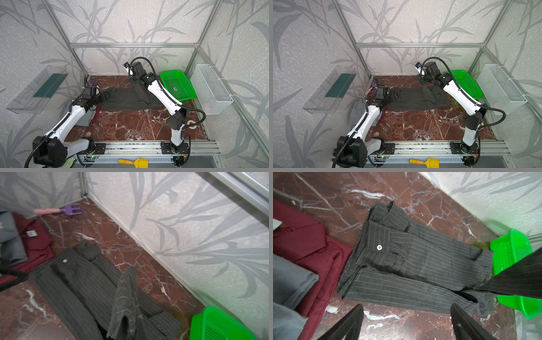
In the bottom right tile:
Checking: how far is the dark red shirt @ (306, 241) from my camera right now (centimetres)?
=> About 17.3 cm
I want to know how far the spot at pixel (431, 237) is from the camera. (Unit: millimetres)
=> About 336 mm
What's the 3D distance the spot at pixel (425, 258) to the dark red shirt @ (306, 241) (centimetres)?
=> About 27.9 cm
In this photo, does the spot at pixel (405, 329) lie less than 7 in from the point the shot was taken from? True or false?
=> False
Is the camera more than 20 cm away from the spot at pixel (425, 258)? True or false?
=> True
